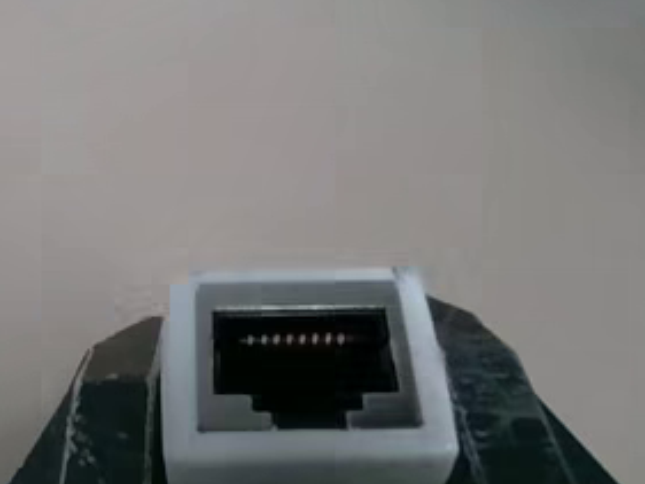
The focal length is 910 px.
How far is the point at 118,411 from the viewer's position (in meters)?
0.069

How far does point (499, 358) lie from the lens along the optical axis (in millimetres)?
80

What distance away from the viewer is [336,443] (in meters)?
0.065

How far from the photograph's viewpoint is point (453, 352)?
0.263 ft

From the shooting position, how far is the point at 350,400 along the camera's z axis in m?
0.074

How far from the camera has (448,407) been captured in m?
0.068

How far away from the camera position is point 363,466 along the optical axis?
6.5cm

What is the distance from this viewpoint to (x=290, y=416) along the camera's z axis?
0.234 ft

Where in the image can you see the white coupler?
(311, 400)
